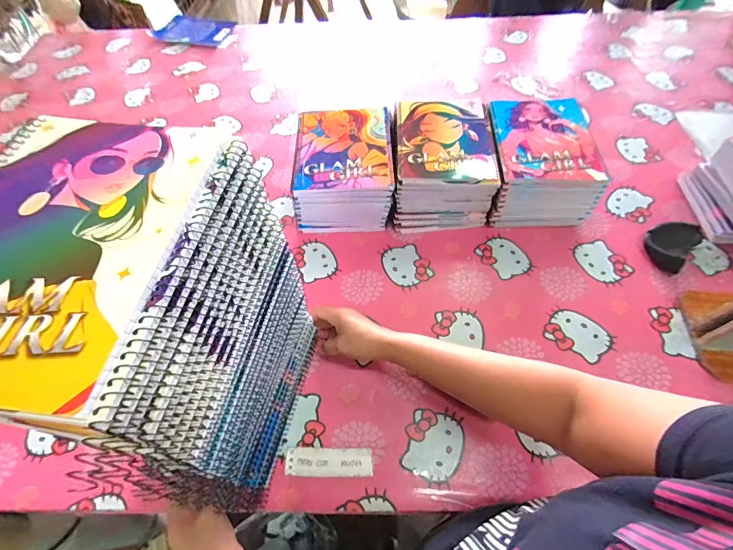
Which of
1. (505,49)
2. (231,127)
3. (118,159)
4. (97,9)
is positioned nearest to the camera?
(118,159)

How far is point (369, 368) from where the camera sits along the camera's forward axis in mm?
506

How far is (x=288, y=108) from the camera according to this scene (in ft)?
2.74

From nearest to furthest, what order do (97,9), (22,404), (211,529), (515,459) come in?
(22,404) → (211,529) → (515,459) → (97,9)

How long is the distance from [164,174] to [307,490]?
384mm

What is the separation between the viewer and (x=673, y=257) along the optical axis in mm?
557

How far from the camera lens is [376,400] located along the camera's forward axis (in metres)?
0.48

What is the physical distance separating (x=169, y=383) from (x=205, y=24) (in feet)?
4.04

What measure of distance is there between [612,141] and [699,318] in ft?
1.37

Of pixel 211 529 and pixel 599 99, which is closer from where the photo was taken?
pixel 211 529

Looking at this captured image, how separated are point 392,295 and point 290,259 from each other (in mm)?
242

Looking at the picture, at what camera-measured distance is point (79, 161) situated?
0.793ft

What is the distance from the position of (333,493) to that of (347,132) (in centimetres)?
53.2

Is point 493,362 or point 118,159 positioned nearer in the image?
point 118,159

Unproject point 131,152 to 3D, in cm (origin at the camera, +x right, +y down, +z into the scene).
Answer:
(-16.2, -8.5, 24.6)

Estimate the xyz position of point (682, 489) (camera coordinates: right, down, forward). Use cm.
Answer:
(17.4, 11.8, 19.6)

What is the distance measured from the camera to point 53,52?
1034 millimetres

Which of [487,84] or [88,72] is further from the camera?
[88,72]

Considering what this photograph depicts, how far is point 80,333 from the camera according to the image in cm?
17.4

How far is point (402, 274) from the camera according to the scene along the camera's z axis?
23.00 inches

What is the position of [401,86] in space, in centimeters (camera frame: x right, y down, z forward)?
(8.7, -47.6, 90.0)

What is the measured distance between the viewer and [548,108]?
2.013ft

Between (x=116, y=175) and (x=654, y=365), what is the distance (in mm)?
642
